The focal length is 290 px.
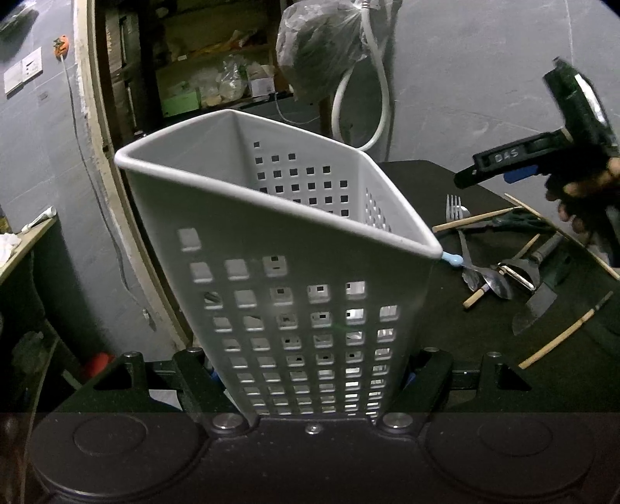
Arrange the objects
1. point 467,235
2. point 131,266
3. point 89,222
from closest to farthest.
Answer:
point 467,235 → point 89,222 → point 131,266

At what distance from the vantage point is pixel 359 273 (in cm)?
7.6

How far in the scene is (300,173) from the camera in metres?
0.170

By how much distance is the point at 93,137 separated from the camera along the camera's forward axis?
0.590 metres

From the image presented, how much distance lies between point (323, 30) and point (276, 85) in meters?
1.418

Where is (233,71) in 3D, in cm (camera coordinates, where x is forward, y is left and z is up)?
(160.1, 55.4, 133.2)

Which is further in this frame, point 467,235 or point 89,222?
point 89,222

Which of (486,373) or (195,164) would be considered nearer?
(486,373)

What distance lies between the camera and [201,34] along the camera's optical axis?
1.365m

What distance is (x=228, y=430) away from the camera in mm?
54

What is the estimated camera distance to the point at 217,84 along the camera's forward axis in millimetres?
1631

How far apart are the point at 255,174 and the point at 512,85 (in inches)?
18.73

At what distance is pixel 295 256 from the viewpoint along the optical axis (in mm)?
75

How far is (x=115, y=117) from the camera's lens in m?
0.675

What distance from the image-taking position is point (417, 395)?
0.071m

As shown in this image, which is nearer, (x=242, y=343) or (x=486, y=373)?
(x=486, y=373)

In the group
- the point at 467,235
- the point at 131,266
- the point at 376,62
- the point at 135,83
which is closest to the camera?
the point at 467,235

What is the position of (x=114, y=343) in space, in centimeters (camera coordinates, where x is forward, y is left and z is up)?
(94.8, 81.4, -31.5)

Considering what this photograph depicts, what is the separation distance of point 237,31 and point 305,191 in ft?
6.597

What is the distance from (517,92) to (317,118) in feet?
2.816

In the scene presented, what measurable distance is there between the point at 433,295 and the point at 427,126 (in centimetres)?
52.9

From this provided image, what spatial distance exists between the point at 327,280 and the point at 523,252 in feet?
1.120

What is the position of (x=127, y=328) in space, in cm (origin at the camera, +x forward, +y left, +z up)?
(94.2, 72.9, -24.2)
